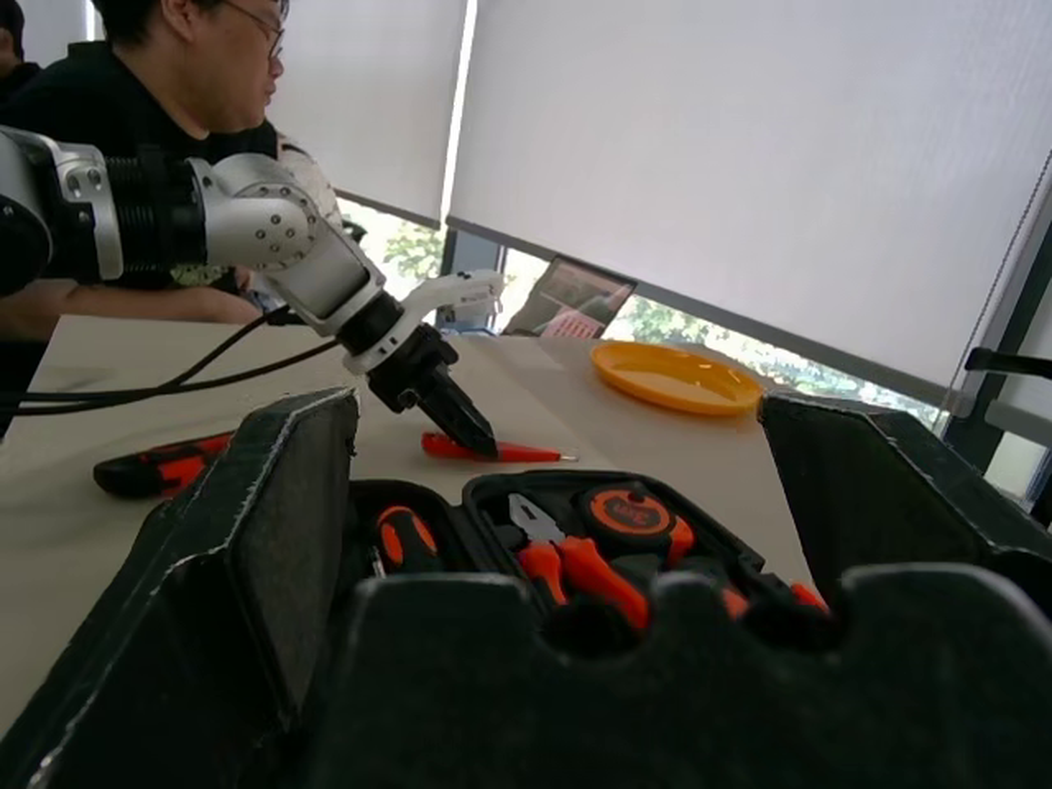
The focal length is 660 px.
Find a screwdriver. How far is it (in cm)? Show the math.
Location: (406, 541)
Opposite edges: (382, 549), (431, 534)
Size in the image = √((431 − 382)² + (549 − 534)²) = 51 px
Actual size ≈ 2.4 cm
Depth = focal length × actual size / size in the image = 660 × 2.4 / 51 = 31.1 cm
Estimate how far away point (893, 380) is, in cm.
90.3
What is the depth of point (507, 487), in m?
0.382
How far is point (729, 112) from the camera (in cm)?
110.5
